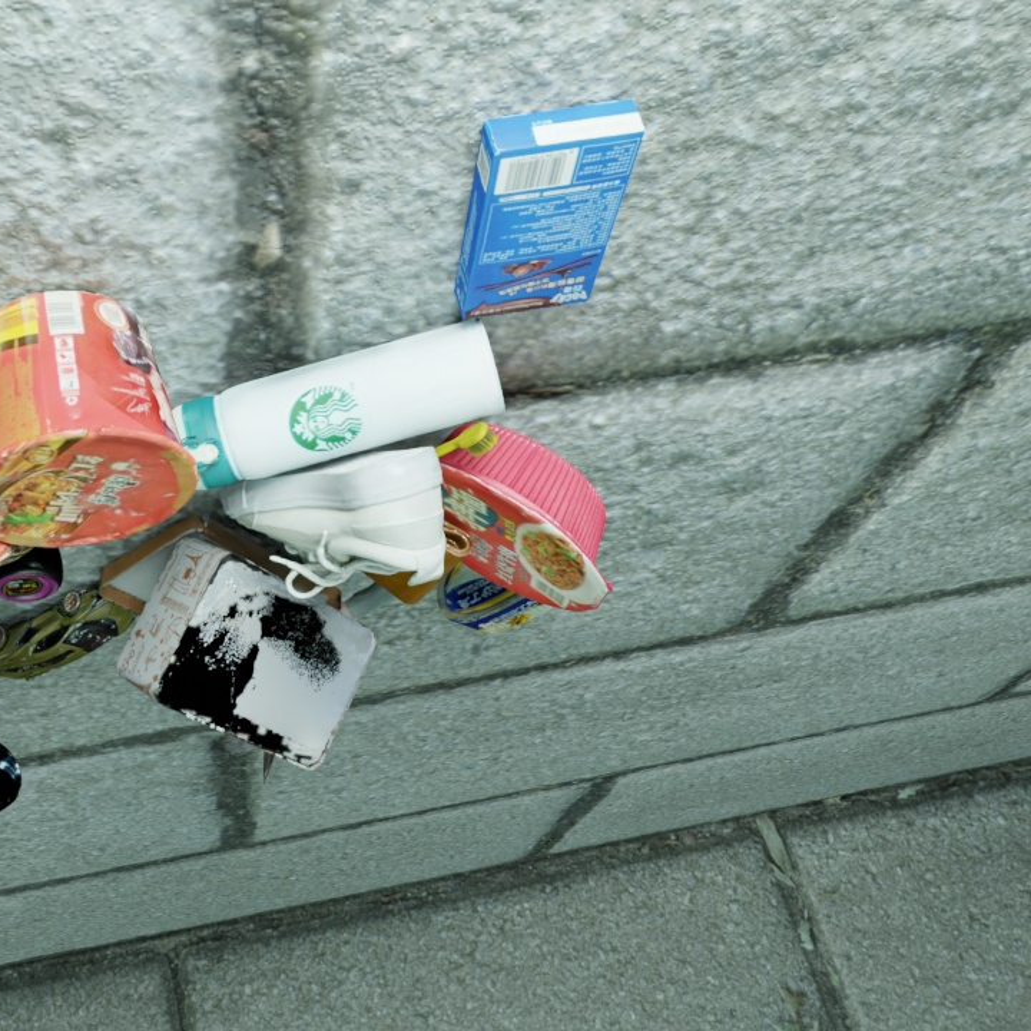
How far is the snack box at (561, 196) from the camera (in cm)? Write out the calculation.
Opposite edges: (633, 101), (462, 315)
Physical size across the view: about 15.9 cm
Size in the image = sqrt((633 - 462)^2 + (315 - 101)^2) = 274 px
Focal length: about 1310 px
Distance = focal length * physical size / size in the image = 1310 * 15.9 / 274 = 76.0 cm
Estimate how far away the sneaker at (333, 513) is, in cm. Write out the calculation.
Opposite edges: (224, 511), (442, 487)
Physical size across the view: about 15.1 cm
Size in the image = sqrt((442 - 224)^2 + (511 - 487)^2) = 219 px
Distance = focal length * physical size / size in the image = 1310 * 15.1 / 219 = 90.3 cm
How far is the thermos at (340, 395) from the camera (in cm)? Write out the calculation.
Opposite edges: (186, 448), (495, 360)
Physical size across the view: about 21.3 cm
Size in the image = sqrt((495 - 186)^2 + (448 - 360)^2) = 321 px
Distance = focal length * physical size / size in the image = 1310 * 21.3 / 321 = 86.9 cm
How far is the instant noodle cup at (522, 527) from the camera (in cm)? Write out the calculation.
Opposite edges: (524, 435), (525, 598)
Physical size across the view: about 12.3 cm
Size in the image = sqrt((525 - 524)^2 + (598 - 435)^2) = 163 px
Distance = focal length * physical size / size in the image = 1310 * 12.3 / 163 = 98.9 cm
